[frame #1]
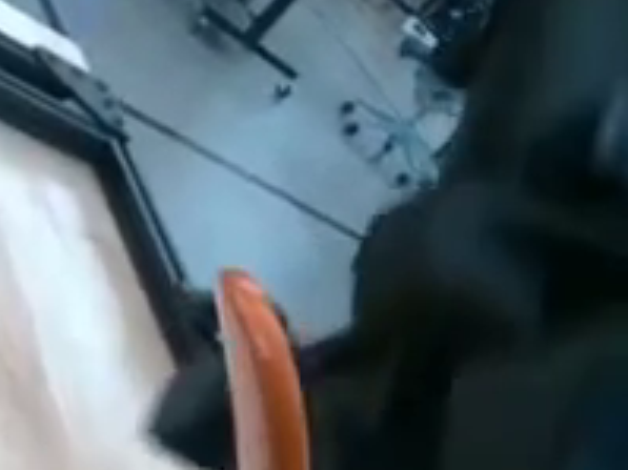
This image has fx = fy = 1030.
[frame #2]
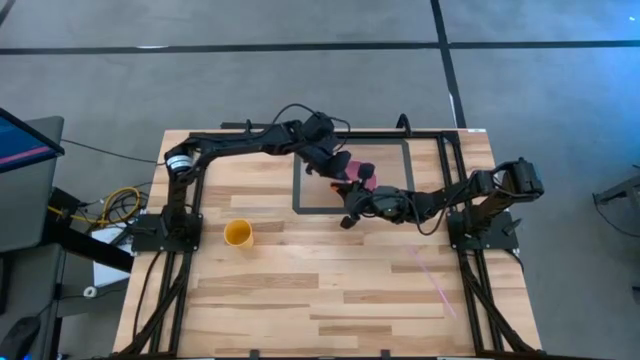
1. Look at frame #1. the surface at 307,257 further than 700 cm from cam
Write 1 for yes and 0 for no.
0
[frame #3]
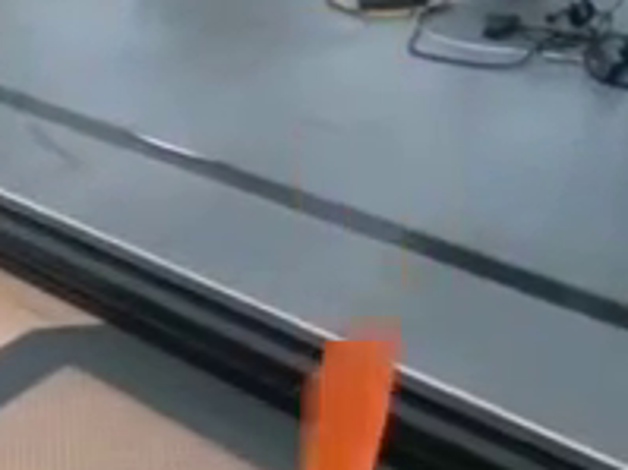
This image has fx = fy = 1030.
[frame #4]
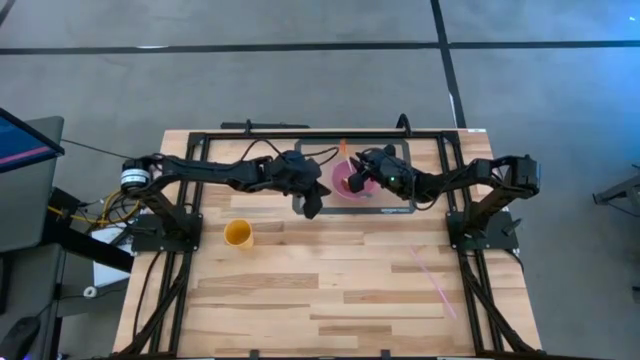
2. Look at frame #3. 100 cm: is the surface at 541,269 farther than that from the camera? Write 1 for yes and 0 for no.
1
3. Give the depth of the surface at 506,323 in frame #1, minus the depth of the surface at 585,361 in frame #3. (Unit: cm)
-160.0 cm
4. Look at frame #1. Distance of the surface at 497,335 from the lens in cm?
13.5 cm
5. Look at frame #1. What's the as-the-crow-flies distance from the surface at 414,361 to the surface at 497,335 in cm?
1.1 cm
